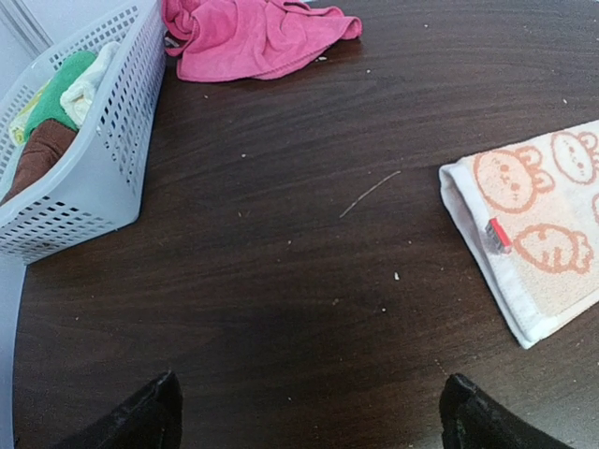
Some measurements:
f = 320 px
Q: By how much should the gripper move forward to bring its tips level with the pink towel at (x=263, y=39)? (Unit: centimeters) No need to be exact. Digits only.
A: 29
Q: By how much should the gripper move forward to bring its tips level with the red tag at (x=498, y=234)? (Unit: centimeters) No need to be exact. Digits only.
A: 8
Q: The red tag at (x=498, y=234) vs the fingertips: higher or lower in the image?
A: higher
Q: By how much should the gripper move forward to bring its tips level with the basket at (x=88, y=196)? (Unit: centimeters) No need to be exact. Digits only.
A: 11
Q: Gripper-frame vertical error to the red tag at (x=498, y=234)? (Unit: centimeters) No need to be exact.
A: 2 up
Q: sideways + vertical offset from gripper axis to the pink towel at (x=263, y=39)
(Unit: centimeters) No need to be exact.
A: 5 left, 16 up
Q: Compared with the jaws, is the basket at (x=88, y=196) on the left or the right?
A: left
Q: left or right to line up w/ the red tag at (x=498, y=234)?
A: right
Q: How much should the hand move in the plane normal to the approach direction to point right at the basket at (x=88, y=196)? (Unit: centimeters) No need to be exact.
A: 15 left, 4 up
